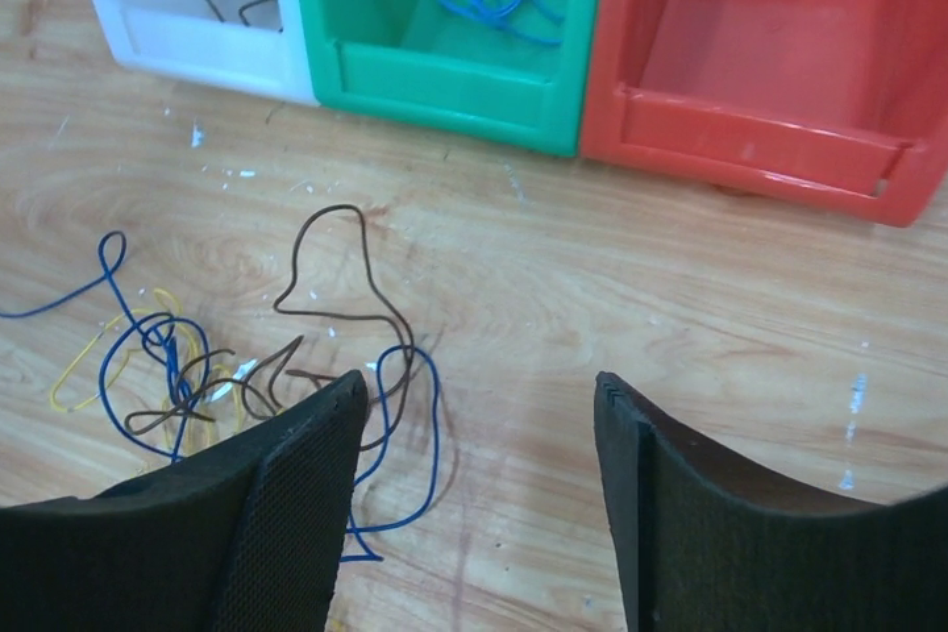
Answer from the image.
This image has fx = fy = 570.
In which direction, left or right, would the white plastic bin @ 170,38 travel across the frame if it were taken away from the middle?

Left

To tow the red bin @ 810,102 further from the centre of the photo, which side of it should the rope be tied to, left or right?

Right

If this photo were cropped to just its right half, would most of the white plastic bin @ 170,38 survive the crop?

No

